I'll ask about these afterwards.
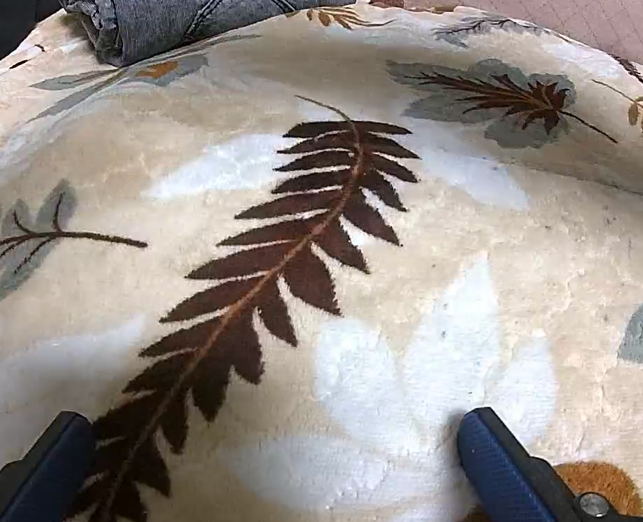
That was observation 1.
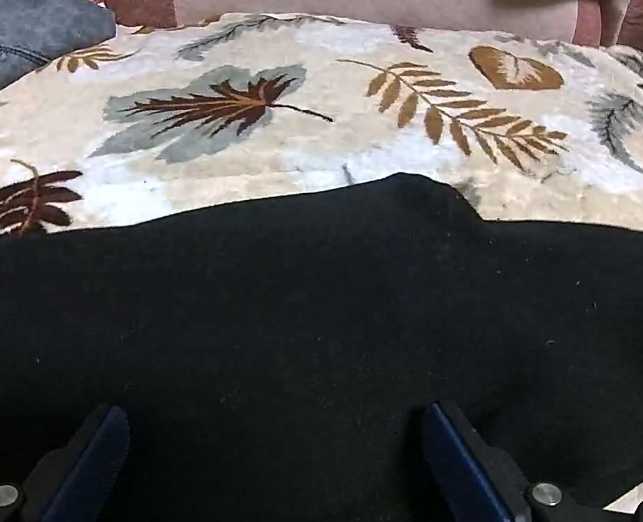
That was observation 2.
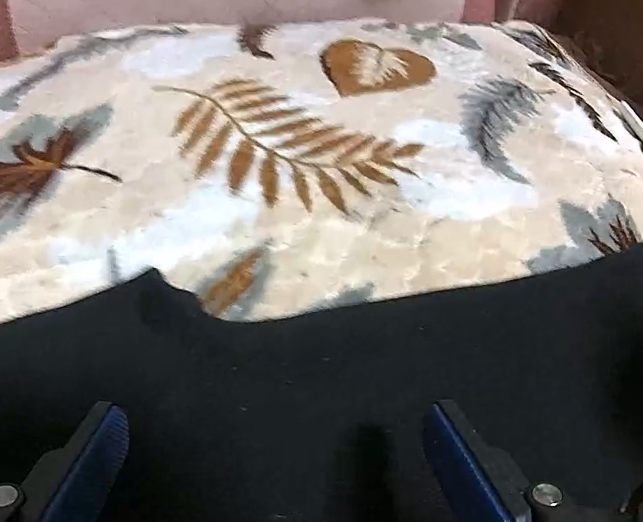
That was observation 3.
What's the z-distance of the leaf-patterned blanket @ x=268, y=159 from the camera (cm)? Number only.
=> 24
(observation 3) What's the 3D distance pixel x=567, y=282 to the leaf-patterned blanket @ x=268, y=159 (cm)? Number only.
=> 18
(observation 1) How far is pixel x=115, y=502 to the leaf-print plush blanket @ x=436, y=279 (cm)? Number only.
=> 12
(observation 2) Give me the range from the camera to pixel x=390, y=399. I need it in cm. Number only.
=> 11
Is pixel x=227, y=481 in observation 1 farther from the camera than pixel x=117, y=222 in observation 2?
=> No.
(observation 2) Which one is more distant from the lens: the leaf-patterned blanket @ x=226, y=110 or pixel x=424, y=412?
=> leaf-patterned blanket @ x=226, y=110
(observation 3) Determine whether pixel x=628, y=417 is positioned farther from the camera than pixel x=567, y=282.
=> No.
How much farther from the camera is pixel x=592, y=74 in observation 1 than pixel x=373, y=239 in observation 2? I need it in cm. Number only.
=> 15
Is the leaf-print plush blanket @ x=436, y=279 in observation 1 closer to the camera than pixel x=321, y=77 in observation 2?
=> Yes.
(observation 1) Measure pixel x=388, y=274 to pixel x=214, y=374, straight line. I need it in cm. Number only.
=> 7
